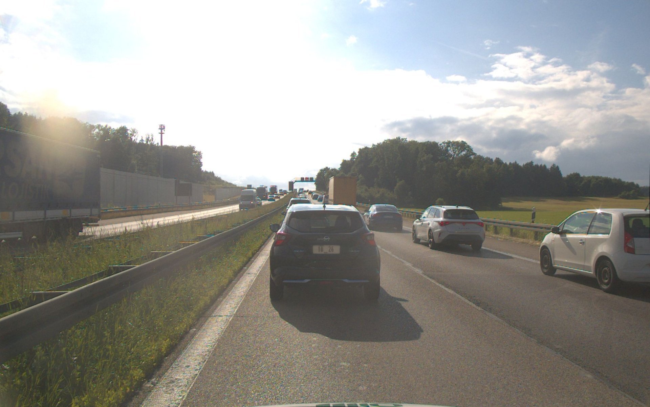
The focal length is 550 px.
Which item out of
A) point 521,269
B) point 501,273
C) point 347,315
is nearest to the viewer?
point 347,315

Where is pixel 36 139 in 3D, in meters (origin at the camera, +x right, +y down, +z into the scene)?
(-11.28, -2.20, 20.97)

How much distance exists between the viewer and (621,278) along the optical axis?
951 cm

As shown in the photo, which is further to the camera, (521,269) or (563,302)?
(521,269)

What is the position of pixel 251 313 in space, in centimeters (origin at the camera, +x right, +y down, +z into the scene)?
(-110, 149, 756)

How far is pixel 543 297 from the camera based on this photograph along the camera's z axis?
917 cm

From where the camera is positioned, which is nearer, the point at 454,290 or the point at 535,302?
the point at 535,302

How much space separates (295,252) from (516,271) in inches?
260

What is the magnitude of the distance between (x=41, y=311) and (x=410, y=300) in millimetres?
5433

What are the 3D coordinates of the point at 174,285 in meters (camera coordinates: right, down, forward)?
(-2.36, 1.23, 8.28)

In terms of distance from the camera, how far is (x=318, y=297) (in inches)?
339

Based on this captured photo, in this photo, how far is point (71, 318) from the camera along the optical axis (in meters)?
4.56

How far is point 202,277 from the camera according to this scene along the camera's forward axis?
8849 mm

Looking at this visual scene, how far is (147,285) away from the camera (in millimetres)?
6723

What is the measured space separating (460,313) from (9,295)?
551 cm

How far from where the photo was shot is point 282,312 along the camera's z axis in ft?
25.0

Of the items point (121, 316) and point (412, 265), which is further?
point (412, 265)

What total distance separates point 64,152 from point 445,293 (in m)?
20.0

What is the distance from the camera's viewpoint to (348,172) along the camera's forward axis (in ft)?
200

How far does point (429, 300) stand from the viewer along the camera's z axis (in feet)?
28.6

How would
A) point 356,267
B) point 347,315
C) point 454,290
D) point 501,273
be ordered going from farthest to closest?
point 501,273, point 454,290, point 356,267, point 347,315

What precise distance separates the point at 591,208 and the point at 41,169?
19.5 metres

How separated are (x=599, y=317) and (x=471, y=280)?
3.68 metres
